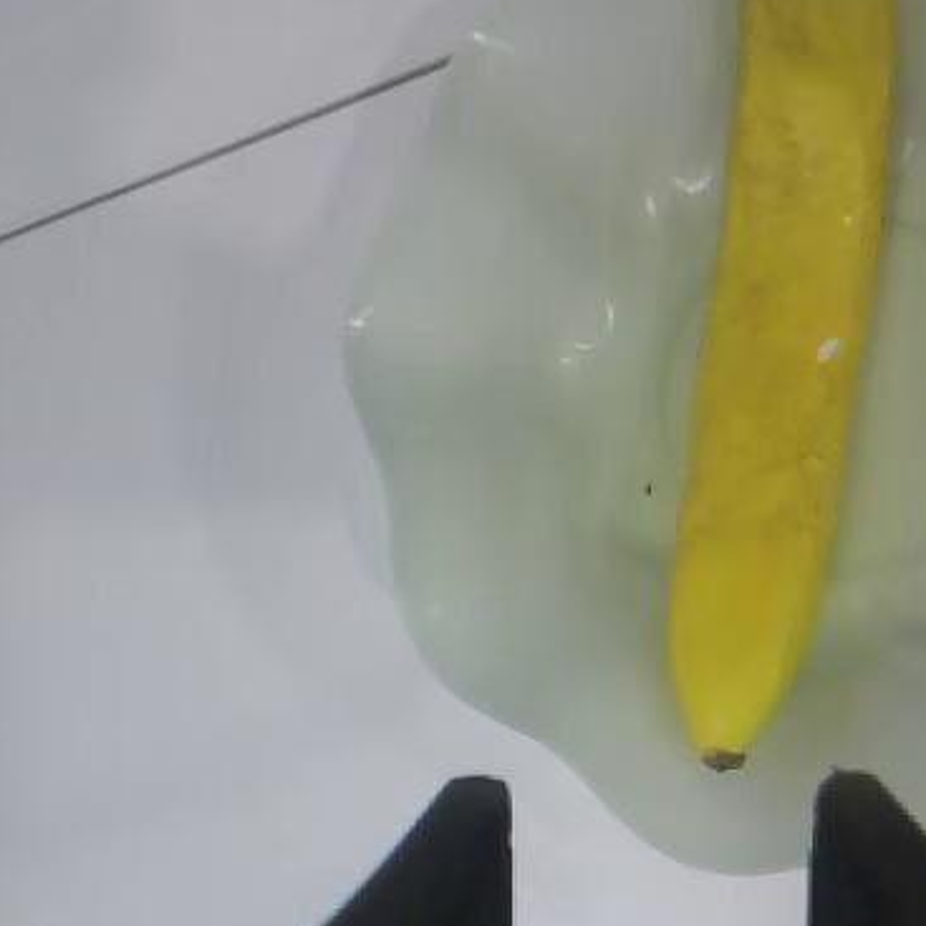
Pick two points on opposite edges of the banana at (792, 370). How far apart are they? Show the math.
True size ≈ 3.7 cm
Endpoints: (702, 360), (860, 379)
Apparent size = √((860 - 702)² + (379 - 360)²) = 159 px
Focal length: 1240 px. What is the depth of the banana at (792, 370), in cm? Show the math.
Distance from the camera = focal length · true size / apparent size = 1240 · 3.7 / 159 = 28.9 cm
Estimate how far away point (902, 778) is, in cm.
27.7
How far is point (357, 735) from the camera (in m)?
0.337
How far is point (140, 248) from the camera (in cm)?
34.8
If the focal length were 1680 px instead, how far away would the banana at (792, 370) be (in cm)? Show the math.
Distance from the camera = focal length · true size / apparent size = 1680 · 3.7 / 159 = 39.1 cm
